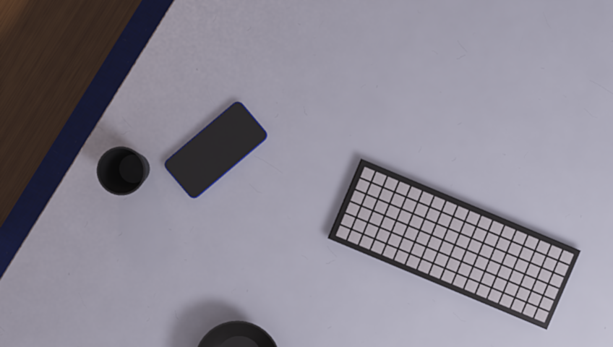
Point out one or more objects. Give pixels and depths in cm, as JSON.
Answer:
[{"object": "phone", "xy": [215, 150], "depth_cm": 143.3}]

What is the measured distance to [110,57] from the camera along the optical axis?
228.5 cm

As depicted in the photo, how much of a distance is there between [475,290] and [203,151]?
0.458 m

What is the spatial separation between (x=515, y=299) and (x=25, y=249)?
29.22 inches

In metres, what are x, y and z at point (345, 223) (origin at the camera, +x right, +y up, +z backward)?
(0.058, -0.075, -1.428)

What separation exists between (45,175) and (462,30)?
1.239m

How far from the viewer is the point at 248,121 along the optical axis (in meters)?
1.431

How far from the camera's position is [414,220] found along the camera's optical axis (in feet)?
4.686

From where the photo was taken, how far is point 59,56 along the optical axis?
1922mm

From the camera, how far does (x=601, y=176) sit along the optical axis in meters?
1.442

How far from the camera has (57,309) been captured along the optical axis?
1451 millimetres

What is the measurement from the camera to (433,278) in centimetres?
143.4

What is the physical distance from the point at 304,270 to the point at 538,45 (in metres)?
0.487

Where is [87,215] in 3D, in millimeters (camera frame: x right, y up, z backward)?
(-331, -64, -1446)

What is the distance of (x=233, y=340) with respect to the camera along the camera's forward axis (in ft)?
4.752
